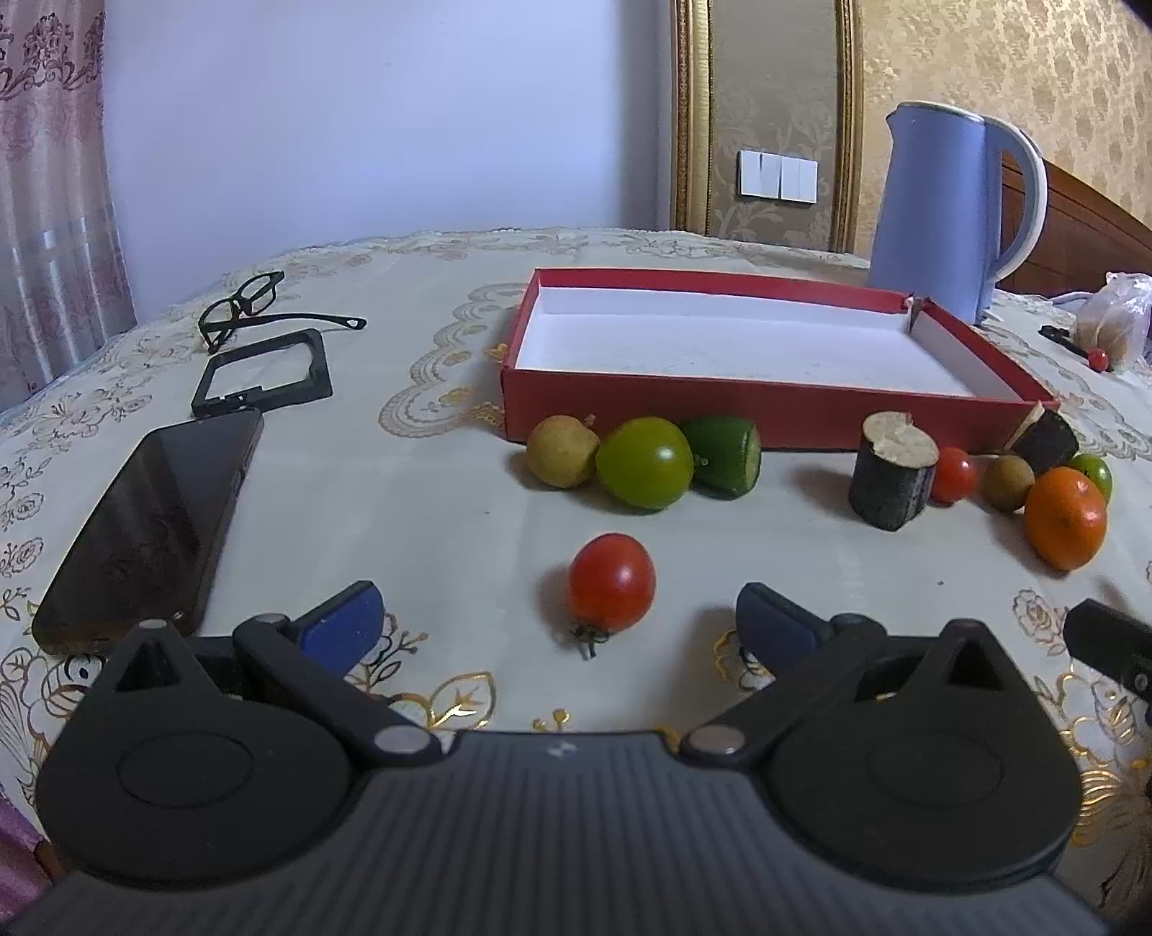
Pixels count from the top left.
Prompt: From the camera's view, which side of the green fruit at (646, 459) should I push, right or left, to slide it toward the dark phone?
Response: right

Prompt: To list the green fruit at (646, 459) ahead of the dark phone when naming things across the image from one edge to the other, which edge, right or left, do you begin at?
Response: right

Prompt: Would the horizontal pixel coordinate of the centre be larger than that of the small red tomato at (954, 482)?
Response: no

